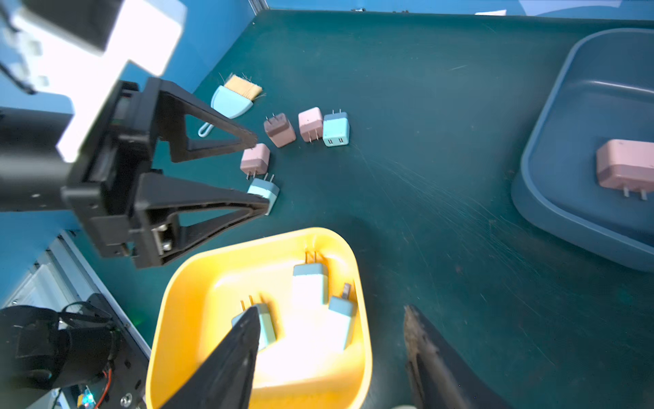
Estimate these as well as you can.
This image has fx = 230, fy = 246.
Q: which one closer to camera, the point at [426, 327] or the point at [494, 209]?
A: The point at [426, 327]
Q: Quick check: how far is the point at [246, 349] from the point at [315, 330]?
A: 224 mm
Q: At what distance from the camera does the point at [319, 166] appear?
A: 388 mm
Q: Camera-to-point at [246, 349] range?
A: 83 mm
